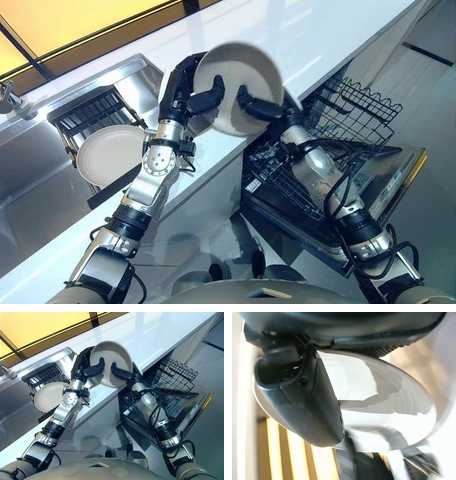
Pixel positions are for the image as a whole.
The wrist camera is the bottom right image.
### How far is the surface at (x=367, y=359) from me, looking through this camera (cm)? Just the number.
7.0

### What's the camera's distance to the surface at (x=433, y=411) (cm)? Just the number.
11.5

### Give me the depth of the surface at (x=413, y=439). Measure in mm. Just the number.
157

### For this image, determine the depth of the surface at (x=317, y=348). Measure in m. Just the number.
0.062

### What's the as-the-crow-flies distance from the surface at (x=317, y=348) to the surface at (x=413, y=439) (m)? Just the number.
0.174

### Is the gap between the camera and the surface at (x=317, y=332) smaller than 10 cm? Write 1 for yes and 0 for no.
1

